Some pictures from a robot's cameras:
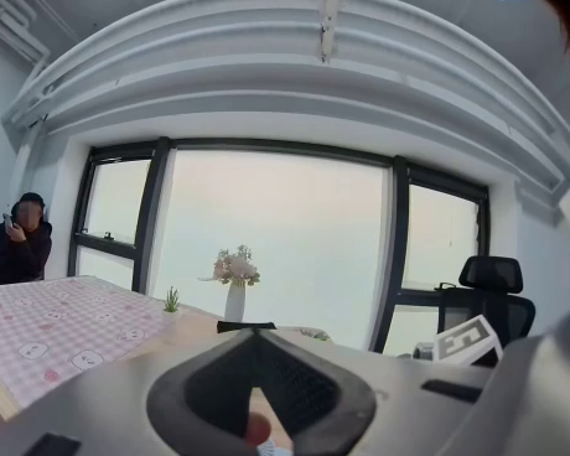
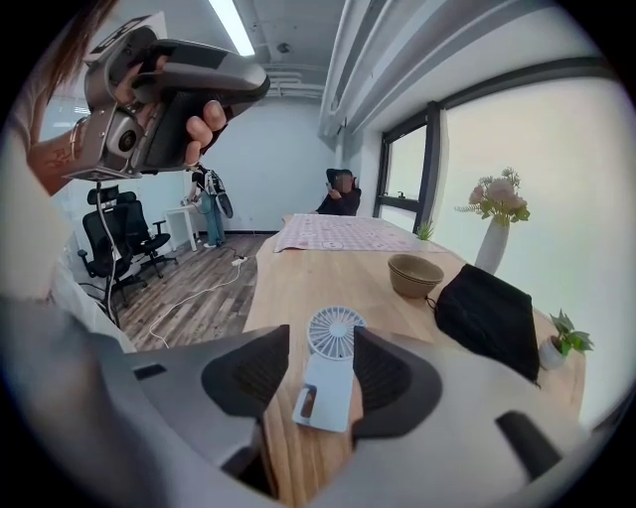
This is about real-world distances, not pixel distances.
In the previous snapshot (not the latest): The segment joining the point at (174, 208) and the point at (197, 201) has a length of 20 cm.
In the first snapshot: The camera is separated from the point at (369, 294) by 116 cm.
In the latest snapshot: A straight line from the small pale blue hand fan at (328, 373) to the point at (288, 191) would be 307 cm long.
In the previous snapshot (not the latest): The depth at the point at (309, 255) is 118 cm.
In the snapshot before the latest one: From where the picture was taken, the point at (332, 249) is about 118 cm away.
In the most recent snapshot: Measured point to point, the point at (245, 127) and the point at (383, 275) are 351 cm apart.
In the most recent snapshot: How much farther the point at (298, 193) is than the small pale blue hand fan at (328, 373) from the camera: 272 cm.
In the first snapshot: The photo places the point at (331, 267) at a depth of 117 cm.
